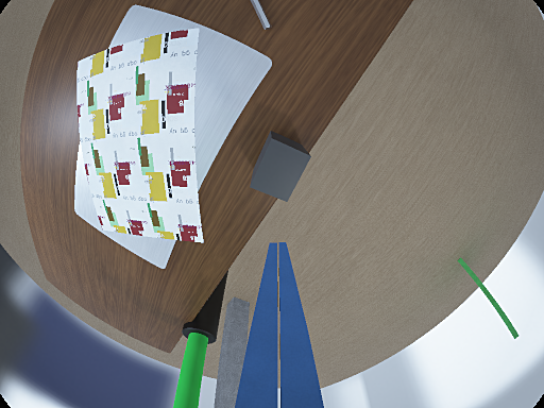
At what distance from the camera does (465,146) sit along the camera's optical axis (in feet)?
3.487

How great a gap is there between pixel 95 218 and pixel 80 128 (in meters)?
0.164

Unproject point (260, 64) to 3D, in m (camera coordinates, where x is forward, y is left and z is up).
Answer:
(0.194, 0.012, 0.156)

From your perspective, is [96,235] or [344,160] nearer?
[96,235]

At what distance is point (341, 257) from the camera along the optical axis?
148.6 cm

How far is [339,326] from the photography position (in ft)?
6.613

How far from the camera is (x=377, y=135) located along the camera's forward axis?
1.065m

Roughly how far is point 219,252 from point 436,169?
1.570 m

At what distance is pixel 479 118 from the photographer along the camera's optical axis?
3.103ft

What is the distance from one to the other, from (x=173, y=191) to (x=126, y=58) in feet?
0.655

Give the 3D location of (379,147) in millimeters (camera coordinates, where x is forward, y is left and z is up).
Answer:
(1098, -651, 343)

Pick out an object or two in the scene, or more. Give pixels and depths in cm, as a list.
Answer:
- block (279, 167): 19.1 cm

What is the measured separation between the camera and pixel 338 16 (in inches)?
6.42

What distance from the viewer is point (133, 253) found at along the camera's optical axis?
0.317 m

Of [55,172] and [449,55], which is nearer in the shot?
[55,172]

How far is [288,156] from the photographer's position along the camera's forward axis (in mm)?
187

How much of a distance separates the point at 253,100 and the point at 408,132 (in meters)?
1.257

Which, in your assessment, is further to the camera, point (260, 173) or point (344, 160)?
point (344, 160)
